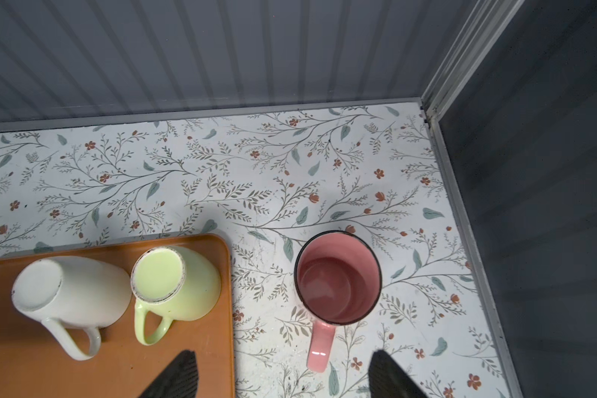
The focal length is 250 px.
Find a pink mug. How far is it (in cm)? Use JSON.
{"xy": [339, 279], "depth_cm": 35.4}
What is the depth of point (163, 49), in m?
0.380
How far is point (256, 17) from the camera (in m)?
0.347
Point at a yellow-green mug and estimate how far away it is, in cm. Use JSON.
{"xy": [176, 285], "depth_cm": 26.0}
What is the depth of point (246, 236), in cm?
39.0
